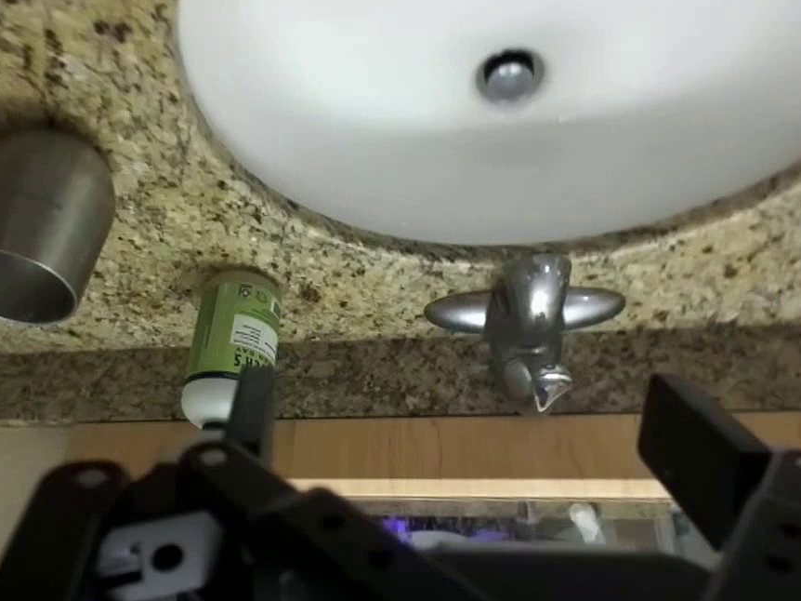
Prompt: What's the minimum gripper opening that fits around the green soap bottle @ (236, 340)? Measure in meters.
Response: 0.067 m

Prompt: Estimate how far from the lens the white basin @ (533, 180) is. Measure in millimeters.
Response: 491 mm

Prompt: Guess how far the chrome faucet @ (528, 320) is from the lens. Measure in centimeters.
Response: 46.0 cm

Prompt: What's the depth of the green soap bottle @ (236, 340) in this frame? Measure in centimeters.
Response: 52.4 cm

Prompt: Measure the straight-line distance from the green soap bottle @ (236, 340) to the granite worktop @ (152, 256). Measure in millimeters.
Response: 108 mm

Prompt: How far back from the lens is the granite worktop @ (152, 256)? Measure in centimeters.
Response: 56.2 cm

